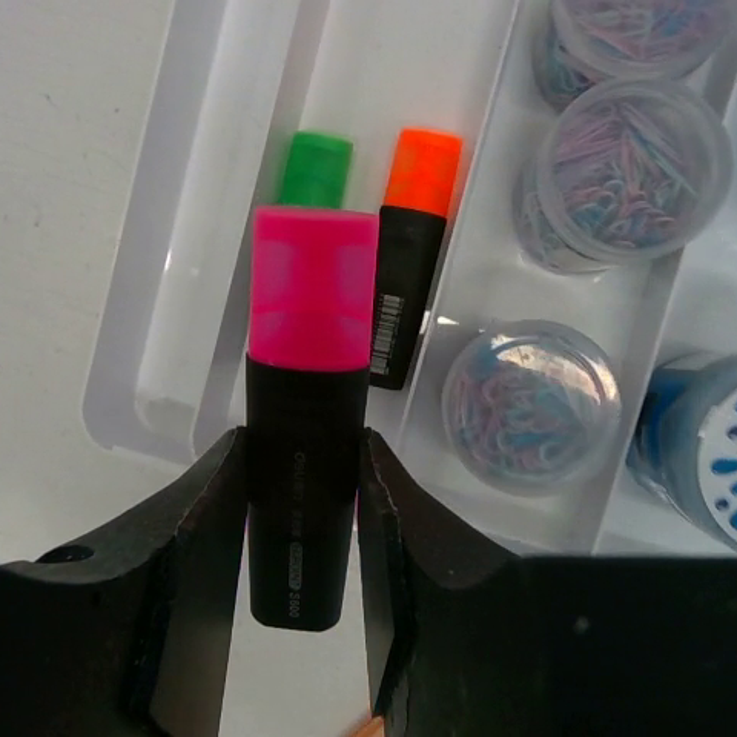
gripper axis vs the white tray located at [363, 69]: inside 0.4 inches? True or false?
False.
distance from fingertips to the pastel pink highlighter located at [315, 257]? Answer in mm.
About 50 millimeters.
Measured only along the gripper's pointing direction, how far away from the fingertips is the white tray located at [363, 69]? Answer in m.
About 0.183 meters.
